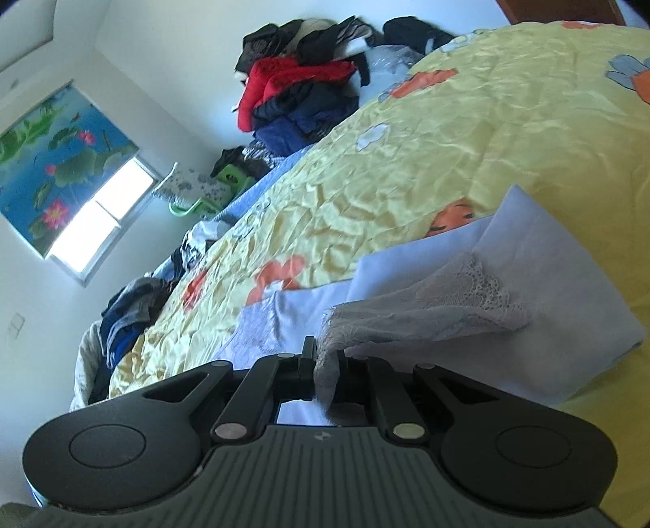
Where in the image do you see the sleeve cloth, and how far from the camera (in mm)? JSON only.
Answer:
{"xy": [548, 264], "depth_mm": 119}

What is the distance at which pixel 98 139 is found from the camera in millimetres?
1844

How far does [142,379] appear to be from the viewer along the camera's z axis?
0.469 m

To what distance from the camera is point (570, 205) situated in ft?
0.424

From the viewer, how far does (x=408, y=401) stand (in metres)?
0.068

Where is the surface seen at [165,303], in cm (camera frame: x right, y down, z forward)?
(-41.5, 8.5, 73.8)

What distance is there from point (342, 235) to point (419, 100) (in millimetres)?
268

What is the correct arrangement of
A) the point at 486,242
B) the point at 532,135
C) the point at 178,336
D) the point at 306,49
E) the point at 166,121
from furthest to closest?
the point at 166,121 → the point at 306,49 → the point at 178,336 → the point at 532,135 → the point at 486,242

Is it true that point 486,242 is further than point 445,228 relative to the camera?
No

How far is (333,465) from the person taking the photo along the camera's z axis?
0.047 m

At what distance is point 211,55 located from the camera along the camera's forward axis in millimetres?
1777

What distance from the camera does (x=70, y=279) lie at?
1.610 metres

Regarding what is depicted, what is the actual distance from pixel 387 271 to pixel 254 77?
56.71 inches

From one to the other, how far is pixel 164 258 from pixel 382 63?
1985 mm

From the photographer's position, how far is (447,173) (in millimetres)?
234

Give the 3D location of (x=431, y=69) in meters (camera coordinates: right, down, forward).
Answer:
(0.204, -0.371, 0.437)

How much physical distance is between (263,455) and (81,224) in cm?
248.8

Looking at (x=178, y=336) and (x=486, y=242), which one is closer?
(x=486, y=242)
